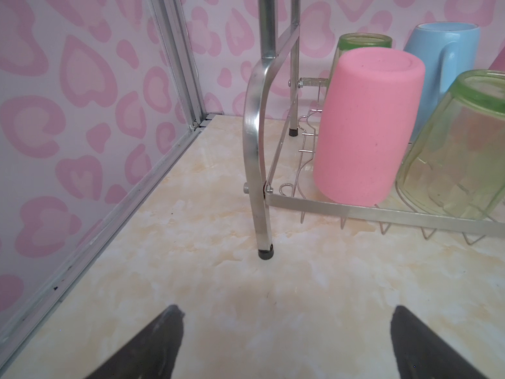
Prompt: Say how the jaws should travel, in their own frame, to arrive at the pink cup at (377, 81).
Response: right 61 mm, up 86 mm and forward 90 mm

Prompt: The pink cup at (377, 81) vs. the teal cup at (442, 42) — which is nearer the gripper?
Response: pink cup

